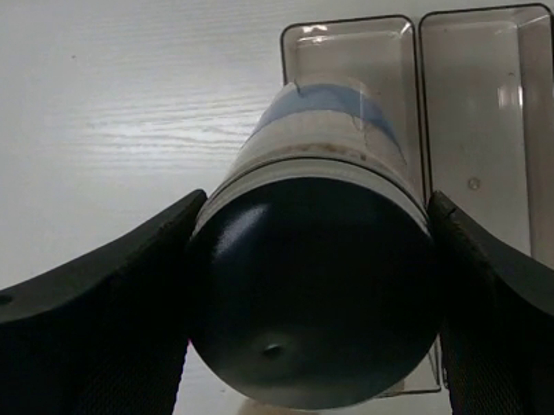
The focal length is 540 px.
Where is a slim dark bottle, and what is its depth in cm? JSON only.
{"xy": [315, 290], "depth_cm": 11.1}
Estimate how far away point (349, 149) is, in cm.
13.3
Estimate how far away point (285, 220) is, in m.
0.111
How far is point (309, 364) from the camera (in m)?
0.113
